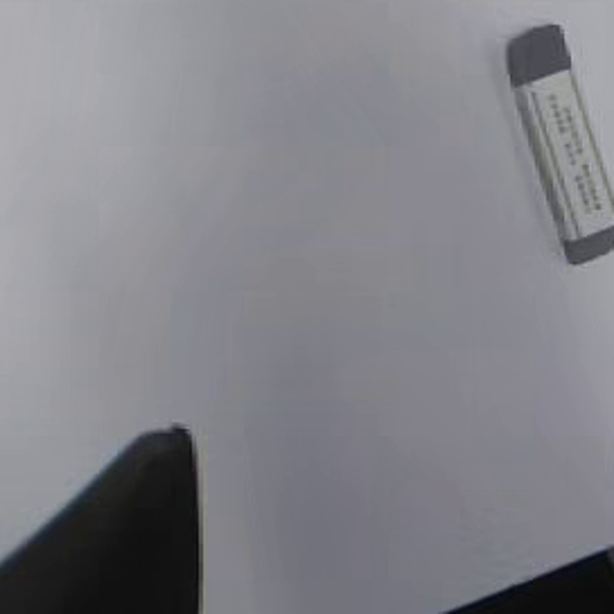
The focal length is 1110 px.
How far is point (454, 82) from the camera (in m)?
0.292
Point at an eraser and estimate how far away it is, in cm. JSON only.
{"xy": [540, 68], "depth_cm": 28.9}
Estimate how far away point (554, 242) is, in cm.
30.2
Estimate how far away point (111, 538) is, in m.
0.093
